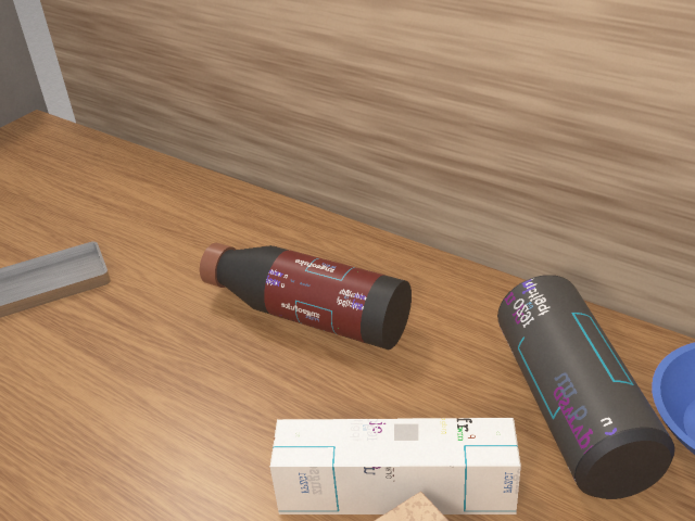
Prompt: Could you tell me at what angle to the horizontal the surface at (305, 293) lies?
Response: 52°

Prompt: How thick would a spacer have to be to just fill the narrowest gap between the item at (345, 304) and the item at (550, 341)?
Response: 60 mm

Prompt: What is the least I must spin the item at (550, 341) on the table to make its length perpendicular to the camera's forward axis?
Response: 80°

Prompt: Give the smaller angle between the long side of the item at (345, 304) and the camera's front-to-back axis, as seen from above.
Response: 60°

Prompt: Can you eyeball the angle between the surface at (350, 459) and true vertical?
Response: 88°

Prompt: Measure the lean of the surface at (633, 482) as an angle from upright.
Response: 0°

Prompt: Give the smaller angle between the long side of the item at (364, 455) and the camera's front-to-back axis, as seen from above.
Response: 85°

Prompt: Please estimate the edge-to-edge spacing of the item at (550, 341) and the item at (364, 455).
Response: 23 mm

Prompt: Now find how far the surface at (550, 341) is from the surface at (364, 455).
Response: 127 mm

